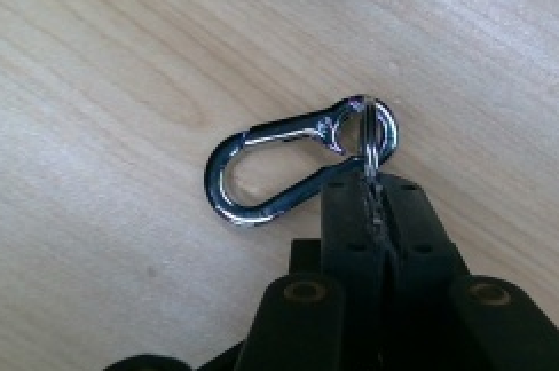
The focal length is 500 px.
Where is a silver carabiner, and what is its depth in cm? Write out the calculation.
Position in the image: (315, 124)
Edge pixels: (207, 197), (393, 115)
Size in the image = √((393 − 207)² + (197 − 115)²) = 203 px
Actual size ≈ 5.1 cm
Depth = focal length × actual size / size in the image = 500 × 5.1 / 203 = 12.6 cm
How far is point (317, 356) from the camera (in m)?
0.061
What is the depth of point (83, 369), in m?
0.129
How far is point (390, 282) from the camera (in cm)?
8.2
